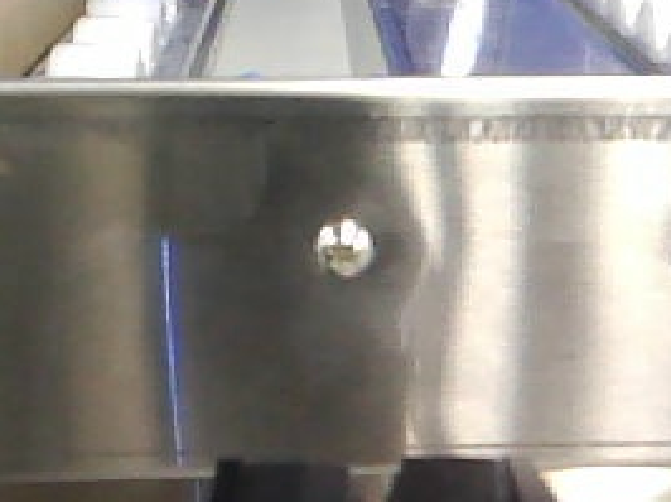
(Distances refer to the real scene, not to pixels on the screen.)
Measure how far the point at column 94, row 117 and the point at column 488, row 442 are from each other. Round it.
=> 0.08 m
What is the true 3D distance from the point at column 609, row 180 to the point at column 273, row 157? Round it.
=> 0.05 m
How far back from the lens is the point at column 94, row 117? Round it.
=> 0.19 m
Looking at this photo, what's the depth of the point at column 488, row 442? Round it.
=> 0.20 m
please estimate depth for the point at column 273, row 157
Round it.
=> 0.19 m
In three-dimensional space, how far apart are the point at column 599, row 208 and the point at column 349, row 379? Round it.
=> 0.05 m
